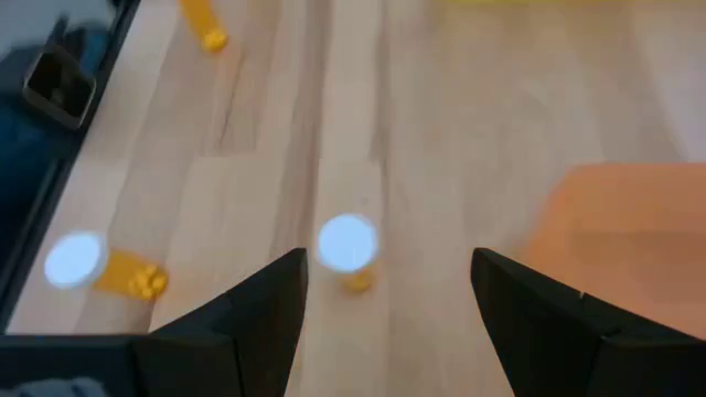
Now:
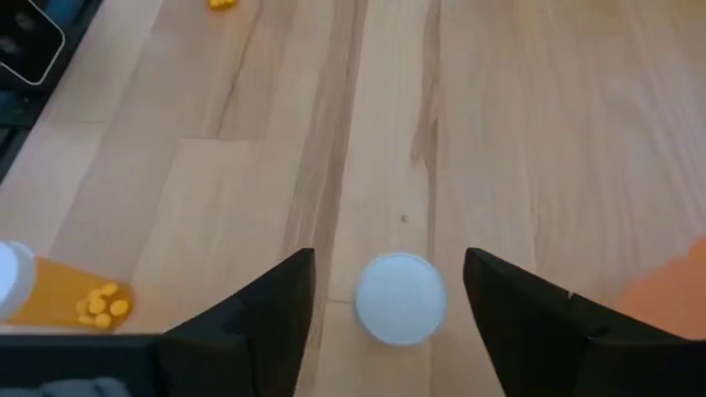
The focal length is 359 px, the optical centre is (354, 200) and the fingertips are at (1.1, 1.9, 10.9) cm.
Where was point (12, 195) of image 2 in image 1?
[69, 208]
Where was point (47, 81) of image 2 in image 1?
[85, 122]
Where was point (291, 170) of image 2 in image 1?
[278, 175]
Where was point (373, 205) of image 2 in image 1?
[341, 195]
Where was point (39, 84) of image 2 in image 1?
[79, 125]
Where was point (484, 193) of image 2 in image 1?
[425, 181]
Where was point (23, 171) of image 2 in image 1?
[75, 190]
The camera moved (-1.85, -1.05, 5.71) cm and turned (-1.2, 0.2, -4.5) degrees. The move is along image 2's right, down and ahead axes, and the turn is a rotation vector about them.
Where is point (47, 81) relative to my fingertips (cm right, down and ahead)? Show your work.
In image 1: (85, 122)
Lens distortion: small
Without the rotation = (85, 122) rotated by (1.2, -0.2, 4.5) degrees = (89, 93)
Shift in x = 89 − 47 = 42 px
Pixels from centre = 89 − 354 = -265 px
Depth = (focal length × move right − pixels from centre × move ahead) ÷ shift = (359 × (-1.85) − (-265) × 5.71) ÷ 42 = (-664.15 − (-1513.15)) ÷ 42 = 849 ÷ 42 = 20.2 cm
Right of the camera ≈ -17.5 cm
Down from the camera ≈ -6.8 cm
From the fingertips = (right, down, depth) − fingertips = (-17.5, -6.8, 20.2) − (1.1, 1.9, 10.9) = (-18.6, -8.7, 9.3) cm
Between the fingers? no
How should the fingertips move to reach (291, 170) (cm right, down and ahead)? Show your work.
In image 1: (278, 175)
Lens distortion: small
Without the rotation = (278, 175) rotated by (1.2, -0.2, 4.5) degrees = (279, 161)
Shift in x = 279 − 291 = -12 px
Pixels from centre = 279 − 354 = -75 px
Depth = (focal length × move right − pixels from centre × move ahead) ÷ shift = (359 × (-1.85) − (-75) × 5.71) ÷ (-12) = (-664.15 − (-428.25)) ÷ (-12) = -235.9 ÷ (-12) = 19.7 cm
Right of the camera = (x − centre x) × depth ÷ focal length = (291 − 354) × 19.7 ÷ 359 = -3.5 cm
Down from the camera = (y − centre y) × depth ÷ focal length = (170 − 200) × 19.7 ÷ 359 = -1.6 cm
From the fingertips = (right, down, depth) − fingertips = (-3.5, -1.6, 19.7) − (1.1, 1.9, 10.9) = (-4.6, -3.5, 8.8) cm
Between the fingers? no
